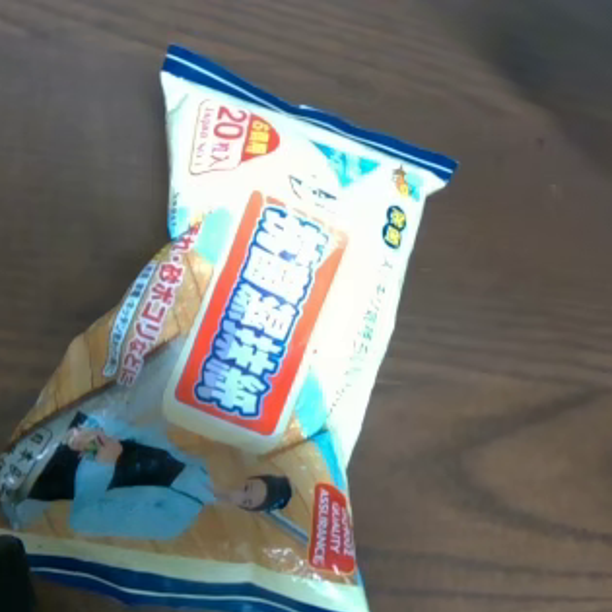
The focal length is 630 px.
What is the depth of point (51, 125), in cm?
28.8
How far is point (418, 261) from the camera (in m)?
0.316
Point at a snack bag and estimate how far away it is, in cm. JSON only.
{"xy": [164, 486], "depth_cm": 20.4}
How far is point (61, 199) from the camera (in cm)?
27.3
